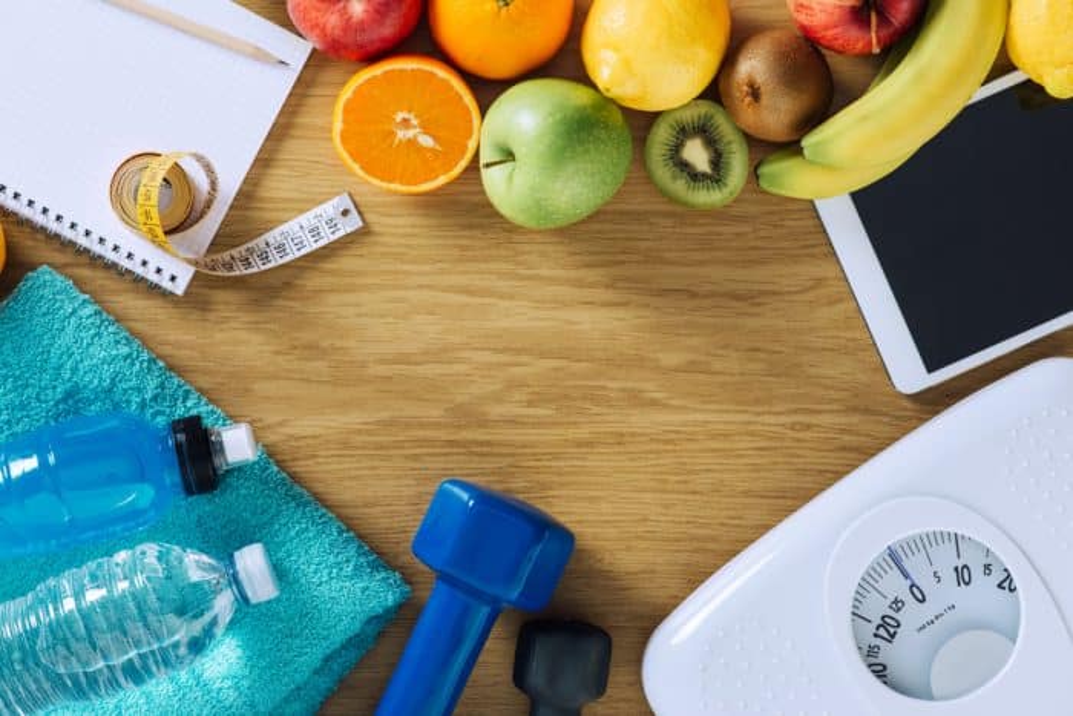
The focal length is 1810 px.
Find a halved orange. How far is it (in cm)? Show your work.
Position in the image: (406, 124)
Endpoints: (333, 121), (480, 126)
Size in the image = sqrt((480 - 333)^2 + (126 - 121)^2) = 147 px
True size: about 7.5 cm
Distance from the camera = focal length * true size / size in the image = 1810 * 7.5 / 147 = 92.3 cm
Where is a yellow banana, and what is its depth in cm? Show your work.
Position in the image: (814, 175)
Endpoints: (756, 175), (897, 167)
Size in the image = sqrt((897 - 756)^2 + (175 - 167)^2) = 141 px
True size: about 7.2 cm
Distance from the camera = focal length * true size / size in the image = 1810 * 7.2 / 141 = 92.4 cm
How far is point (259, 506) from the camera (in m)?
0.946
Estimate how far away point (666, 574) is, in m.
0.969
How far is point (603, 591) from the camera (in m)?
0.969
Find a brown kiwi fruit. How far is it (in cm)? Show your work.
Position in the image: (776, 86)
Endpoints: (721, 71), (830, 101)
Size in the image = sqrt((830 - 721)^2 + (101 - 71)^2) = 113 px
True size: about 5.7 cm
Distance from the camera = focal length * true size / size in the image = 1810 * 5.7 / 113 = 91.3 cm
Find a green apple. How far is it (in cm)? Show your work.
Position in the image: (552, 152)
Endpoints: (488, 193), (620, 111)
Size in the image = sqrt((620 - 488)^2 + (193 - 111)^2) = 155 px
True size: about 7.7 cm
Distance from the camera = focal length * true size / size in the image = 1810 * 7.7 / 155 = 89.9 cm
